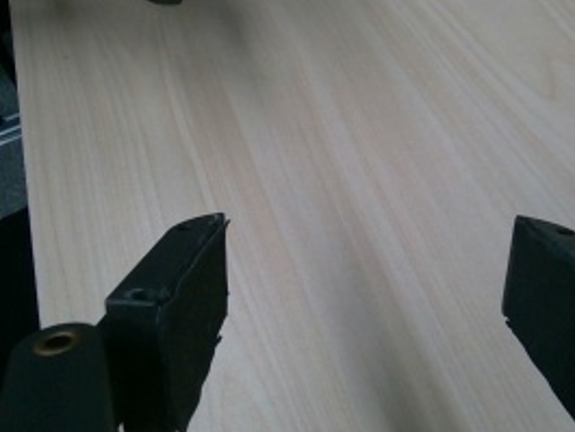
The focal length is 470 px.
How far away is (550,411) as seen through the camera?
147 millimetres

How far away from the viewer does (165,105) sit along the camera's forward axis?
0.24 meters

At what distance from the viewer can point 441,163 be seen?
0.19m

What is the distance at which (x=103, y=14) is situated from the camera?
11.21 inches

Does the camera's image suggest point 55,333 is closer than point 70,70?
Yes

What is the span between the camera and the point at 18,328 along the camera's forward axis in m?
0.31

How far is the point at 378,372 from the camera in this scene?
164 mm

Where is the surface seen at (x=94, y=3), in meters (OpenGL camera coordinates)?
(-0.116, 0.129, -0.291)

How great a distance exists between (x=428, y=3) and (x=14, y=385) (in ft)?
0.79

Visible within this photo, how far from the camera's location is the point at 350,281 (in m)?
0.18

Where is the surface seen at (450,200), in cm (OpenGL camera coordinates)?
(6.6, 0.6, -18.6)

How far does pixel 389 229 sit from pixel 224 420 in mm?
93

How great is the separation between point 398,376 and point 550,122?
0.12 metres

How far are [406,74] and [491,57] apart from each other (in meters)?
0.04

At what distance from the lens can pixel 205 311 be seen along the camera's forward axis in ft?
0.29

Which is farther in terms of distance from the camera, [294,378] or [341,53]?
[341,53]

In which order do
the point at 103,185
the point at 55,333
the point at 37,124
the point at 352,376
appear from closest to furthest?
1. the point at 55,333
2. the point at 352,376
3. the point at 103,185
4. the point at 37,124

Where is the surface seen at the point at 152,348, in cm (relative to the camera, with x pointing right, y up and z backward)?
(-1.9, -1.9, -7.0)

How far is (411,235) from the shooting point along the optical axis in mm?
183

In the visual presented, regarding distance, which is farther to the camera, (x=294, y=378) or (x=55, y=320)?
(x=55, y=320)

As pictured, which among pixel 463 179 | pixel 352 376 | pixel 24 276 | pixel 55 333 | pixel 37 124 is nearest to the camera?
pixel 55 333

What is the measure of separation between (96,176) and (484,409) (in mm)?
193

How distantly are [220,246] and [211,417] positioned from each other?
10.1 centimetres
